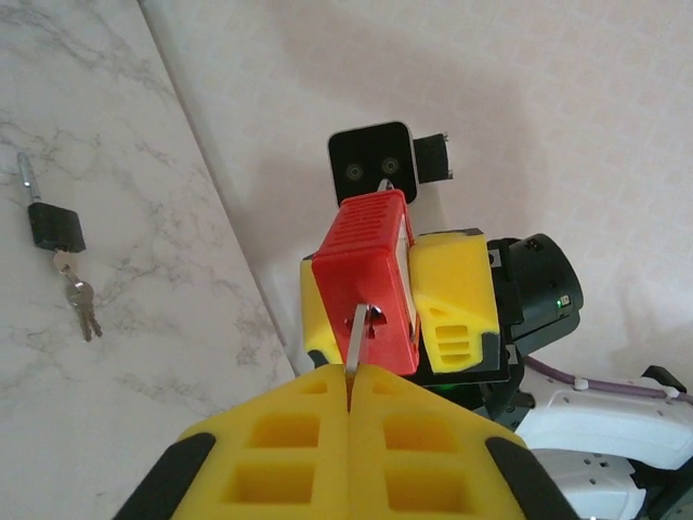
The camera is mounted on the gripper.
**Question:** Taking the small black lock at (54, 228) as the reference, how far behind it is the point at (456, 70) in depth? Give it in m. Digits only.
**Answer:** 0.400

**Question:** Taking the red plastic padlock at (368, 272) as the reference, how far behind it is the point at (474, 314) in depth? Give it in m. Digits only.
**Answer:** 0.033

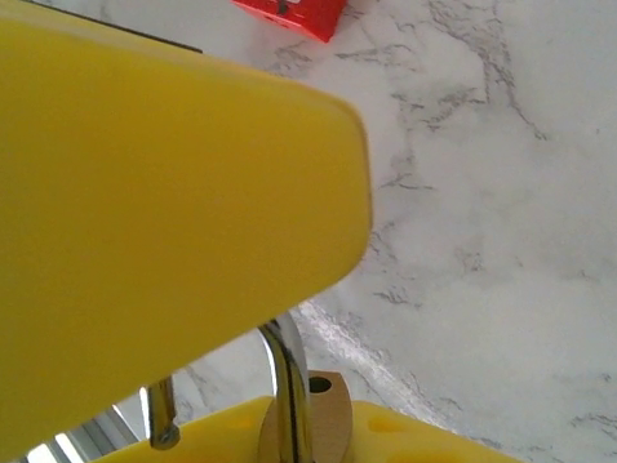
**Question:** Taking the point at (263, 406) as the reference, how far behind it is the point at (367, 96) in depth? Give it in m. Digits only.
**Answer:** 0.098

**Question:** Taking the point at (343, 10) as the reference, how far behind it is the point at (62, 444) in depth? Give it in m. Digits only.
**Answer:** 0.086

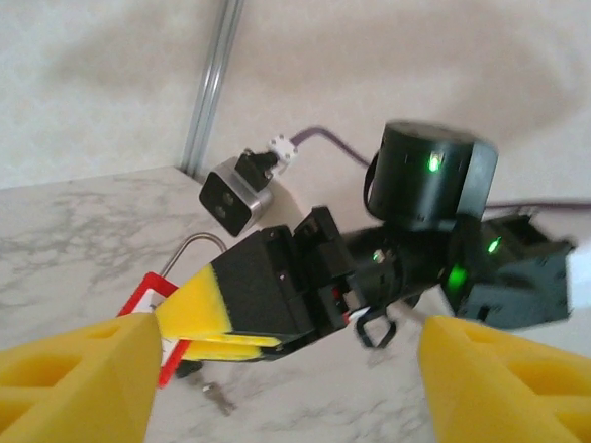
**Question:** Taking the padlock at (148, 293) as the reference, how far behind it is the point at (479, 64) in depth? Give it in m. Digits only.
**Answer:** 0.415

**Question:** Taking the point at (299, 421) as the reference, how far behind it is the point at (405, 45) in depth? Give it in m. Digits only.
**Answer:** 0.223

